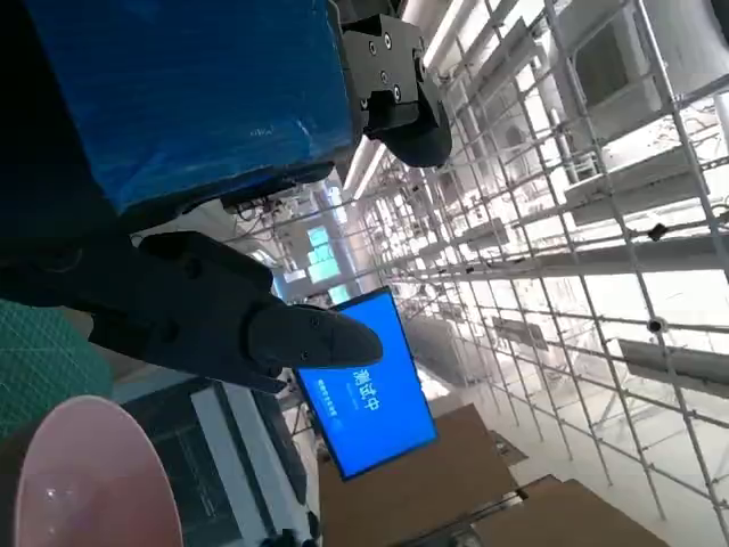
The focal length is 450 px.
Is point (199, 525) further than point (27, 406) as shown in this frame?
Yes

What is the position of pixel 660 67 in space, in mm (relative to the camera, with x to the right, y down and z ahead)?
(1613, -1133, 2399)

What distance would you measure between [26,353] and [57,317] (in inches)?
3.26

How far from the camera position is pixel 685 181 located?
2.544m

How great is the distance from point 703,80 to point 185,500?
296.6 centimetres

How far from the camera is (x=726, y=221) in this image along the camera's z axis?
241.3 cm

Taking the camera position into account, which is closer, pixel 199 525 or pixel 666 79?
pixel 199 525

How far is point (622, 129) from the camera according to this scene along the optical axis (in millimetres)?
2807

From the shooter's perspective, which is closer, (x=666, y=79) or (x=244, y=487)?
(x=244, y=487)

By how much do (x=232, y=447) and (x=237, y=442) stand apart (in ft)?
0.047

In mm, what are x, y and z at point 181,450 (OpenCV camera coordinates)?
(-493, 474, 1207)

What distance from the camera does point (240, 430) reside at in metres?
1.039

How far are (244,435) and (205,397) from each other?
12.8 centimetres

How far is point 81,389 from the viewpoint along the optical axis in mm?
507

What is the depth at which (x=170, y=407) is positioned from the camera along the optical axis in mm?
1195

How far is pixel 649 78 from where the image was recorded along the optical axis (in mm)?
2492

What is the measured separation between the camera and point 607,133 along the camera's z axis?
2.935 m

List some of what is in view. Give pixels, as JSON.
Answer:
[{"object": "blue screen", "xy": [365, 393]}]
